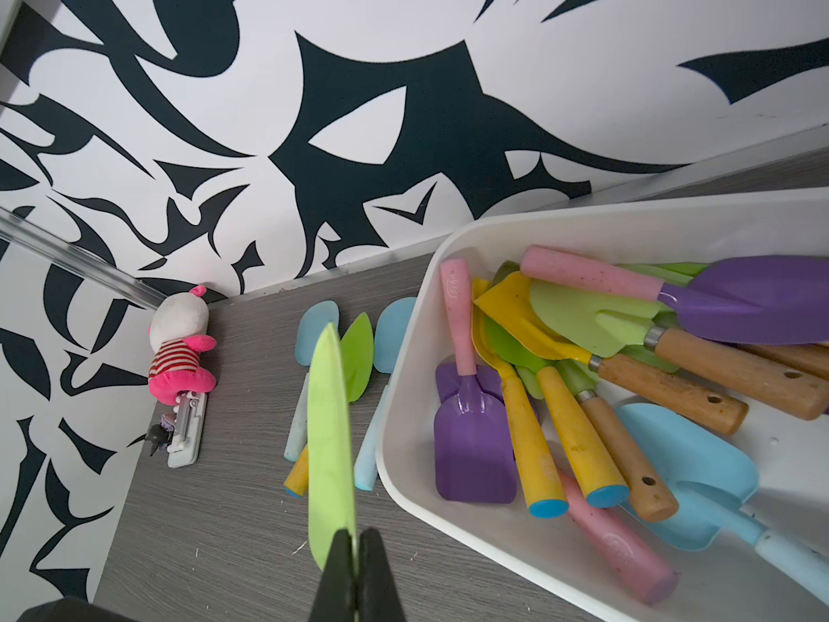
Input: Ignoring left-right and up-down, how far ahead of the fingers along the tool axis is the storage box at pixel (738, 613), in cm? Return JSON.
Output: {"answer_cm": 6.6}
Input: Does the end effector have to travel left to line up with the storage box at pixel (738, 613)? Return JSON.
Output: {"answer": false}
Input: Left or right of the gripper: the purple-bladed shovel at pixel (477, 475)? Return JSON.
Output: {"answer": "right"}
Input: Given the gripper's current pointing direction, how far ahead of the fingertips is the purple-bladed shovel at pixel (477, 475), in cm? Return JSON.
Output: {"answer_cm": 16.8}
